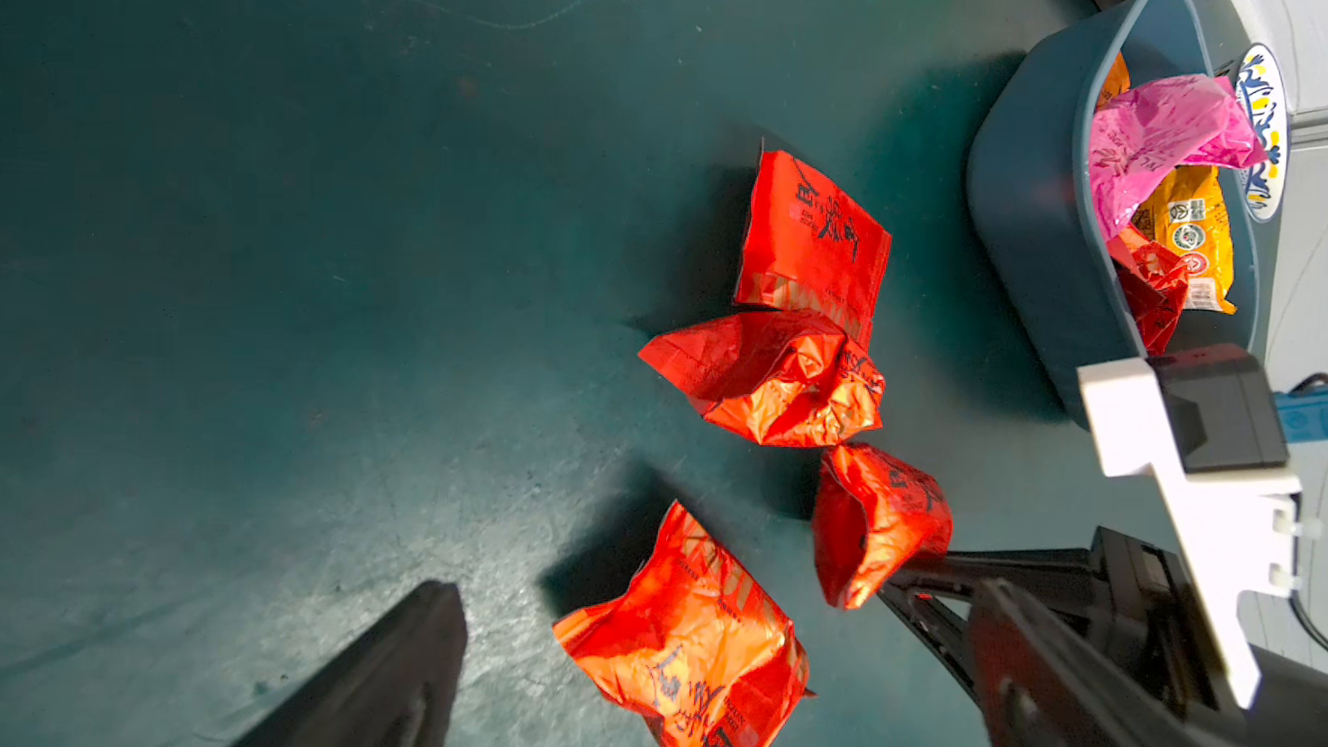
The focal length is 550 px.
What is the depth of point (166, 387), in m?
0.128
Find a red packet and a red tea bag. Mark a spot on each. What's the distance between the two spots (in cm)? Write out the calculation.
Red packet: pixel (690, 654), depth ≈ 17.3 cm
Red tea bag: pixel (778, 378), depth ≈ 17.2 cm
Gap across the image ≈ 8.6 cm
Depth gap = 17.3 − 17.2 = 0.1 cm
Distance = √(gap across the image² + depth gap²) = √(8.6² + 0.1²) = 8.6 cm
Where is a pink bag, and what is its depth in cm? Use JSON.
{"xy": [1180, 121], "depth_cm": 25.1}
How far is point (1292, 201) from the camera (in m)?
0.653
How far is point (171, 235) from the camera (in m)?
0.128
